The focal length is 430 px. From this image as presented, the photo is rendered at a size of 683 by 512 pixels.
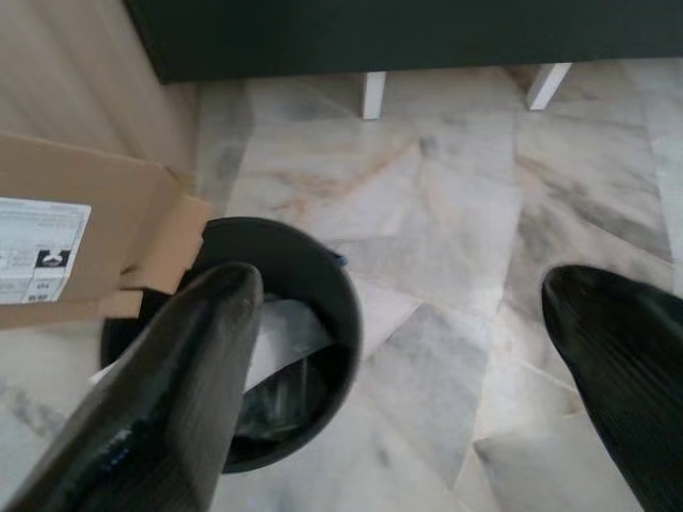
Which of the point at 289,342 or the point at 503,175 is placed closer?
the point at 289,342

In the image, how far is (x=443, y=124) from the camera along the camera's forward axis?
97.6 centimetres

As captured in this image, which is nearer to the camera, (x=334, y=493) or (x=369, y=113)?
(x=334, y=493)

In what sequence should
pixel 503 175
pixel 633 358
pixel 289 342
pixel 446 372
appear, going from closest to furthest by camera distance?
1. pixel 633 358
2. pixel 289 342
3. pixel 446 372
4. pixel 503 175

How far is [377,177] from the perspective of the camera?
91.3 cm

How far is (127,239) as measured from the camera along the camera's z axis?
1.124 feet

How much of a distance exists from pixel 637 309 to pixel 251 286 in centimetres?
7.0

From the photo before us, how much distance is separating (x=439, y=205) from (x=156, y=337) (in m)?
0.865

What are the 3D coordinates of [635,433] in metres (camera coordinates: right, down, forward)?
(0.049, 0.030, 0.071)

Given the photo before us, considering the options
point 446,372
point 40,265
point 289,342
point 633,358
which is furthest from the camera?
point 446,372

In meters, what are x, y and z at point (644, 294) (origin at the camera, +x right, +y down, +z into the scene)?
(0.050, 0.007, 0.071)

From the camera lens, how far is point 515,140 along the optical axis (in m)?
0.962

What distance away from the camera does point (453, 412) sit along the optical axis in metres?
0.723

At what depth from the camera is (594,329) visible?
7.9 centimetres

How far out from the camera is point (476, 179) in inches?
36.17

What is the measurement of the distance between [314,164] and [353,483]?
23.80 inches

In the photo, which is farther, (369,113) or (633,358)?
(369,113)

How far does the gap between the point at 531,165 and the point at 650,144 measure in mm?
282

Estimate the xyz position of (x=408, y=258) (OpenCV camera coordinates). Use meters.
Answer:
(0.130, 0.017, 0.842)

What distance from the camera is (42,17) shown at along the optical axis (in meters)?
0.428

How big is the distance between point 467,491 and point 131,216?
2.100 feet

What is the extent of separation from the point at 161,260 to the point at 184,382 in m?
0.349

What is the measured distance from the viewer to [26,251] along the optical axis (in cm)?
28.1
